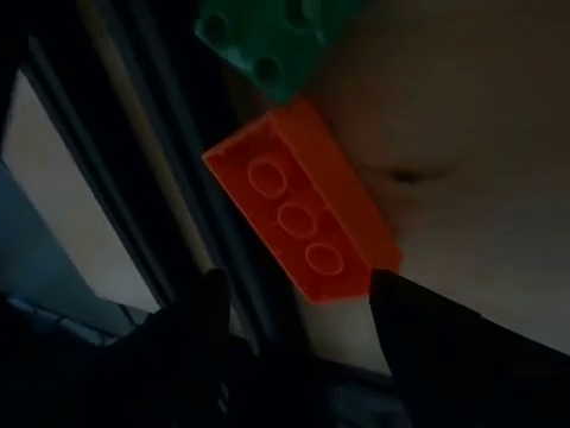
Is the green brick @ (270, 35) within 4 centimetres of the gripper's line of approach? no
